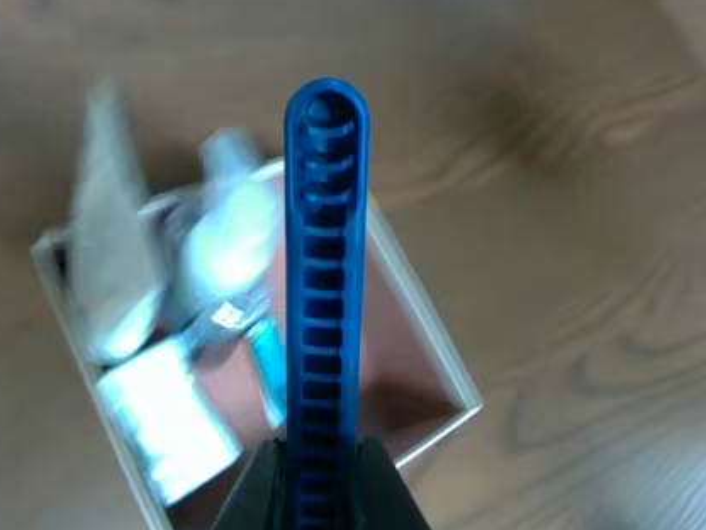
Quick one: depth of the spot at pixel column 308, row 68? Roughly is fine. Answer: About 50 centimetres
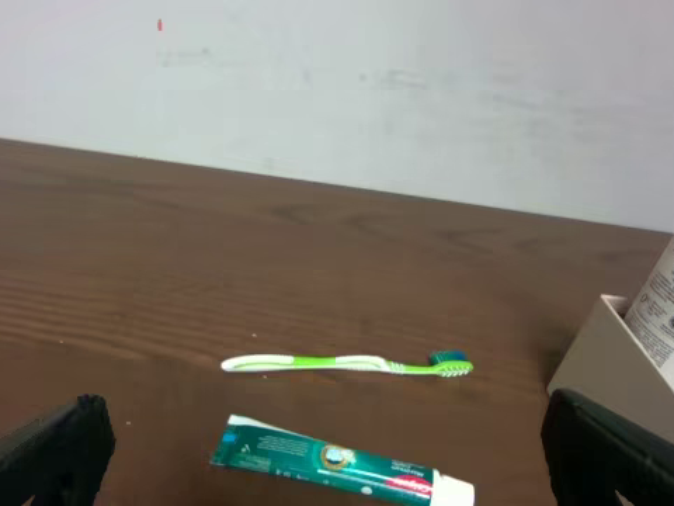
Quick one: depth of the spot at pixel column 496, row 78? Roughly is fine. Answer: About 54 centimetres
